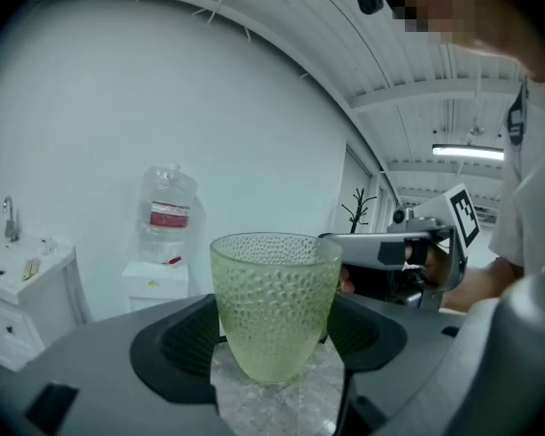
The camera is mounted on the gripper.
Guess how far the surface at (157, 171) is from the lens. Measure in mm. approx. 518 mm
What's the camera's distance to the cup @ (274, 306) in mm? approx. 55 mm
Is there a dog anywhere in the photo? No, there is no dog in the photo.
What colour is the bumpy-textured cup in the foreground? The cup is pale green.
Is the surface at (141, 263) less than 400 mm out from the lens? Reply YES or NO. NO
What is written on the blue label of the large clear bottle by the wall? The label on the large clear bottle is red, not blue, and its writing is too blurry to read.
